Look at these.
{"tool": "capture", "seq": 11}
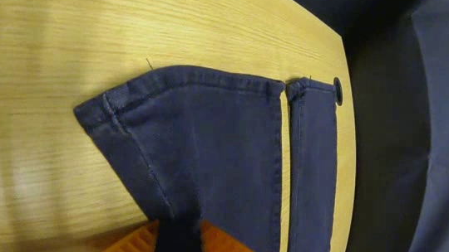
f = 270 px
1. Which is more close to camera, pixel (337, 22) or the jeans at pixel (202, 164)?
the jeans at pixel (202, 164)
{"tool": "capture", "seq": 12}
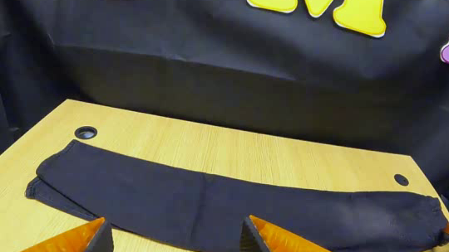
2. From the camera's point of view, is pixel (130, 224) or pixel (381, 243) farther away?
pixel (381, 243)
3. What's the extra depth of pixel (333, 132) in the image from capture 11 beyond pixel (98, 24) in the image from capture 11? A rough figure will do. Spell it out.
twenty-five centimetres
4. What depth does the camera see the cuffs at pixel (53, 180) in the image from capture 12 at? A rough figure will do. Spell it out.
thirty-seven centimetres
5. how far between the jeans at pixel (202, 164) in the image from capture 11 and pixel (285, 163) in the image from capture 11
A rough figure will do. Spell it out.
twelve centimetres
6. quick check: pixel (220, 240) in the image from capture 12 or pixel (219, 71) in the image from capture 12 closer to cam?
pixel (220, 240) in the image from capture 12
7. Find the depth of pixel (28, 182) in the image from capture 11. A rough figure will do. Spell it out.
nine centimetres
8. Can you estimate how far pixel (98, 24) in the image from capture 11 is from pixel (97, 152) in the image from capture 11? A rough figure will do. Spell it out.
seven centimetres
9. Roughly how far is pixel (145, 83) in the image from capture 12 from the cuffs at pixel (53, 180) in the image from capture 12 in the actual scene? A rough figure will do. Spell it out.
thirty-five centimetres
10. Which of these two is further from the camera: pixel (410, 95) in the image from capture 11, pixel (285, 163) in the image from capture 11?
pixel (410, 95) in the image from capture 11
